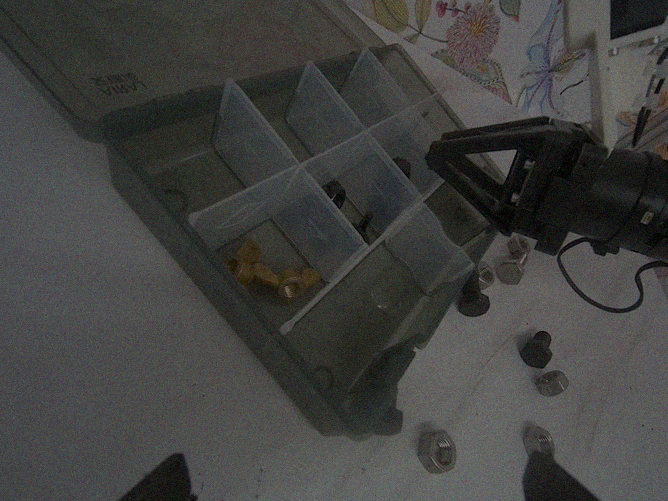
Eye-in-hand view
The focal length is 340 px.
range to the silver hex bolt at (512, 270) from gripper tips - 31.2cm
